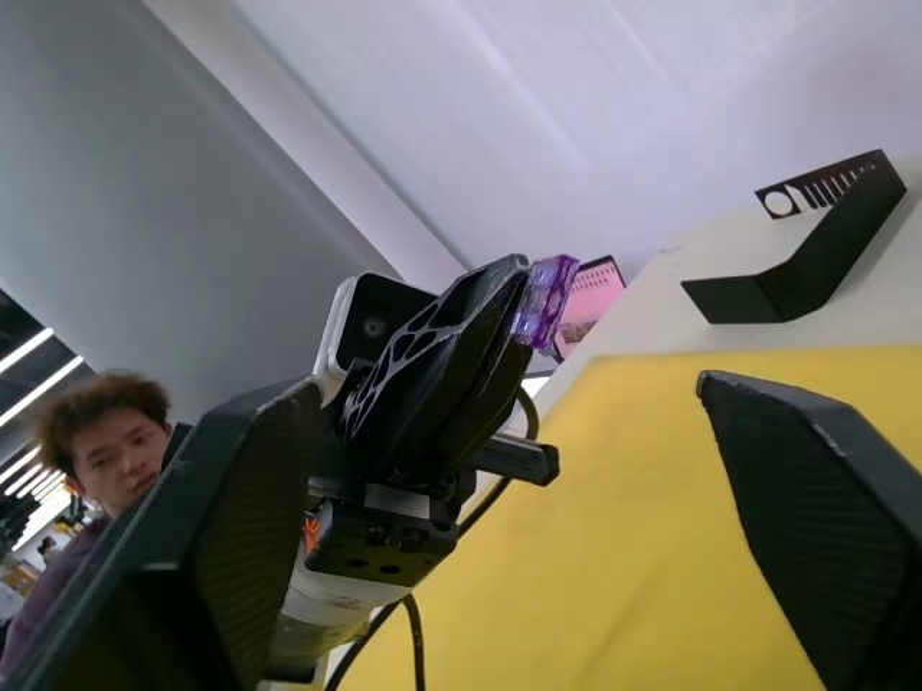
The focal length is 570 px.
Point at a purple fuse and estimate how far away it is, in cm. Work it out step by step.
Pixel: (552, 274)
Endpoints: (529, 345), (558, 255)
Size in the image = sqrt((558 - 529)**2 + (345 - 255)**2) = 95 px
True size ~ 1.9 cm
Distance from the camera = focal length * true size / size in the image = 570 * 1.9 / 95 = 11.4 cm
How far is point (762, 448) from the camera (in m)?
0.084
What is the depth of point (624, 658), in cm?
30.3
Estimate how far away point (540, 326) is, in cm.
11.4
